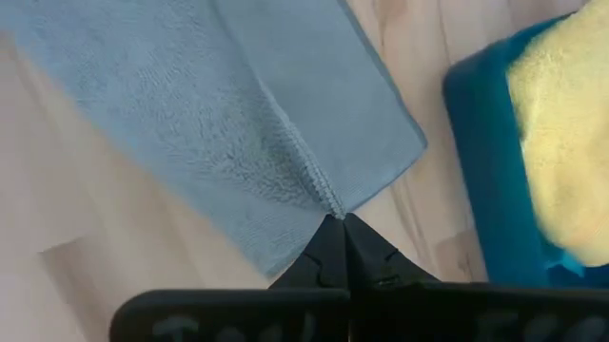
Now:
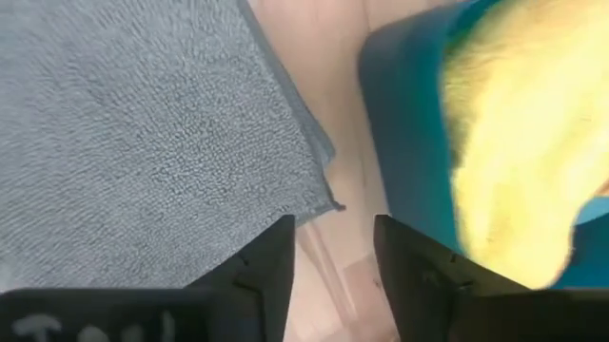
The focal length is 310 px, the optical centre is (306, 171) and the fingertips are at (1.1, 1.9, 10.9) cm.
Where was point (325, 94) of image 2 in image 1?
[421, 103]
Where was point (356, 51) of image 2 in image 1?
[442, 76]
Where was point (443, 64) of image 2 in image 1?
[507, 69]
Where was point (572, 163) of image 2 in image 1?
out of view
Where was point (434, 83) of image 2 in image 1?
[503, 85]
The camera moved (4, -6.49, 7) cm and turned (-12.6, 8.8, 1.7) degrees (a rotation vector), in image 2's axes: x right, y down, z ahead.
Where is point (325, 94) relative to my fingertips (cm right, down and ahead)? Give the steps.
Same point in image 1: (421, 103)
Lens distortion: small
With the camera's turn undone = (421, 103) rotated by (12.6, -8.8, -1.7) degrees = (373, 29)
Shift in y = 29 - 94 = -65 px
Pixels from centre = 29 - 171 = -142 px
Depth = (focal length * move down - pixels from centre * move ahead) / shift = (310 * (-6.49) - (-142) * 7) / (-65) = (-2011.9 - (-994)) / (-65) = -1017.9 / (-65) = 15.7 cm
Right of the camera = (x - centre x) * depth / focal length = (325 - 306) * 15.7 / 310 = 1.0 cm
Down from the camera = (y - centre y) * depth / focal length = (94 - 171) * 15.7 / 310 = -3.9 cm
Offset = (right, down, depth) - fingertips = (1.0, -3.9, 15.7) - (1.1, 1.9, 10.9) = (-0.1, -5.8, 4.8) cm
If I closed now, would that point be between the fingertips? no
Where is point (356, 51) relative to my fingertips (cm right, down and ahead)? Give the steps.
Same point in image 1: (442, 76)
Lens distortion: small
With the camera's turn undone = (442, 76) rotated by (12.6, -8.8, -1.7) degrees = (394, -1)
Shift in y = -1 - 51 = -52 px
Pixels from centre = -1 - 171 = -172 px
Depth = (focal length * move down - pixels from centre * move ahead) / shift = (310 * (-6.49) - (-172) * 7) / (-52) = (-2011.9 - (-1204)) / (-52) = -807.9 / (-52) = 15.5 cm
Right of the camera = (x - centre x) * depth / focal length = (356 - 306) * 15.5 / 310 = 2.5 cm
Down from the camera = (y - centre y) * depth / focal length = (51 - 171) * 15.5 / 310 = -6.0 cm
Offset = (right, down, depth) - fingertips = (2.5, -6.0, 15.5) - (1.1, 1.9, 10.9) = (1.4, -7.9, 4.6) cm
If I closed now, would that point be between the fingertips? no
